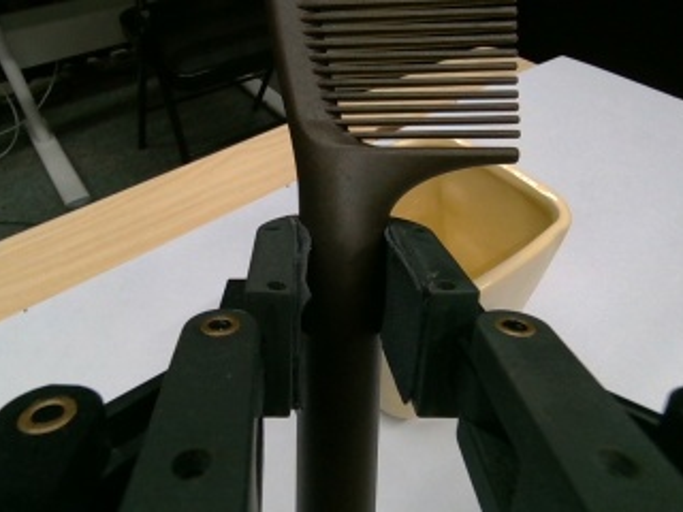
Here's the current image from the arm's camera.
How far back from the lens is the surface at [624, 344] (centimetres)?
28.0 cm
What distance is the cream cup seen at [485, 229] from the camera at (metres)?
0.231 m
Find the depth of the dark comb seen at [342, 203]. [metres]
0.098 m
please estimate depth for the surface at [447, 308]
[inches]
3.1 in
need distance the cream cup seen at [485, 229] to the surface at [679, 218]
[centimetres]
22.4 cm
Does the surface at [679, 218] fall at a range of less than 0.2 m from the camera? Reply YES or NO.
NO
